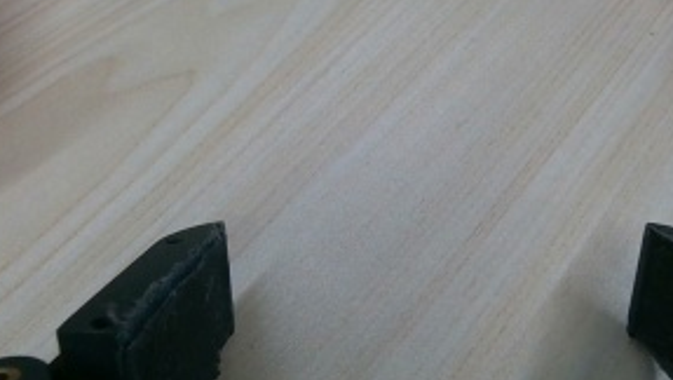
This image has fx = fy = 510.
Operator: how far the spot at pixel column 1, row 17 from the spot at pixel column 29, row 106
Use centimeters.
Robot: 3.8 centimeters or so.
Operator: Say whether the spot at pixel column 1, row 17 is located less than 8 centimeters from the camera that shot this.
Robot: no
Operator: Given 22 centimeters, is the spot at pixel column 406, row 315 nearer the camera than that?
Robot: yes
